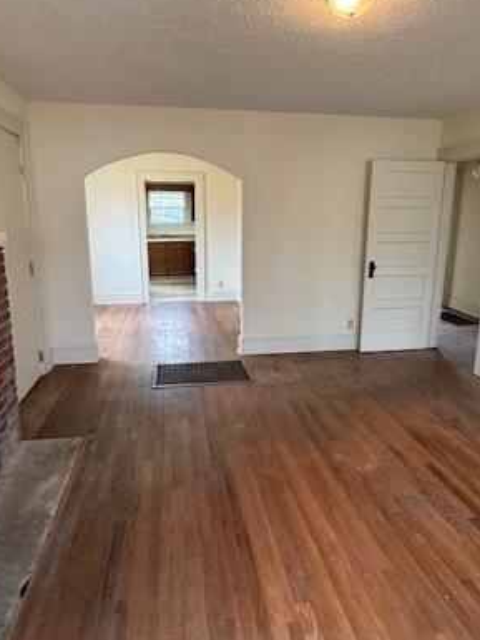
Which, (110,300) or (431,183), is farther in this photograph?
(110,300)

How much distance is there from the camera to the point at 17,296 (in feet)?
11.1

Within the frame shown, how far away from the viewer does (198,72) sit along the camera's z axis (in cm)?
289

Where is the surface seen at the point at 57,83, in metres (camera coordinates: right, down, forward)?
(-1.38, -1.79, 3.15)

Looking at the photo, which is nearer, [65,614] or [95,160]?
[65,614]

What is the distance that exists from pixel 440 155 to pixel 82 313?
3.99 meters

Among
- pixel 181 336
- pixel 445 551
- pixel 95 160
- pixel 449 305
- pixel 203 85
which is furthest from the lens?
pixel 449 305

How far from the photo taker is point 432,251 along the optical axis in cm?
444

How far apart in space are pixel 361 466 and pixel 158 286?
644 cm

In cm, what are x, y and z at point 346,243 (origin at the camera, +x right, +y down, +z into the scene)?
(114, -83, 446)

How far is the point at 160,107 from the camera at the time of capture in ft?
12.5

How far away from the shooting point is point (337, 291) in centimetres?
457

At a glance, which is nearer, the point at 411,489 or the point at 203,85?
the point at 411,489

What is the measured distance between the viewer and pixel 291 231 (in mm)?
4334

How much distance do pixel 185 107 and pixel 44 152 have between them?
52.7 inches

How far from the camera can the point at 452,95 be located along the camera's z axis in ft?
11.2

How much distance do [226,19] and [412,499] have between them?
2.66 metres

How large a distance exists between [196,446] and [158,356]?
1827 millimetres

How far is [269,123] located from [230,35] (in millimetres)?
1813

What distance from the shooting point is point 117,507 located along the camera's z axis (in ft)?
7.18

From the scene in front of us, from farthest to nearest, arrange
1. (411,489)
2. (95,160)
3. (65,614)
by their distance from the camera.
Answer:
1. (95,160)
2. (411,489)
3. (65,614)

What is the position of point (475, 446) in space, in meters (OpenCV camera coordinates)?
(1.53, 0.81, 2.74)

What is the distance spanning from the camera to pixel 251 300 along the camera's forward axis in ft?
14.4
